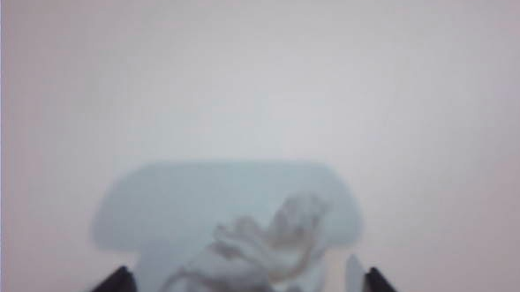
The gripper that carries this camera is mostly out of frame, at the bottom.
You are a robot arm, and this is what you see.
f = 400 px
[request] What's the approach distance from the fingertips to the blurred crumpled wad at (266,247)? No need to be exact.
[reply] Roughly 2 centimeters
